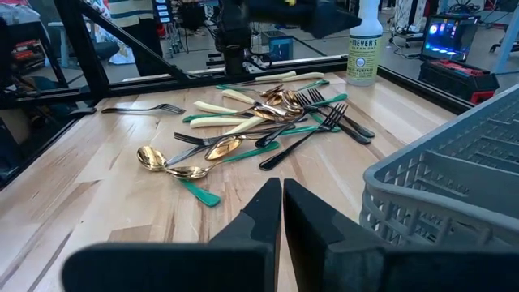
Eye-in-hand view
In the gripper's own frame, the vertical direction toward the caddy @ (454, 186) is down.
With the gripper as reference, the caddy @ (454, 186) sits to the right.
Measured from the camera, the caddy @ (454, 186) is 15 centimetres away.
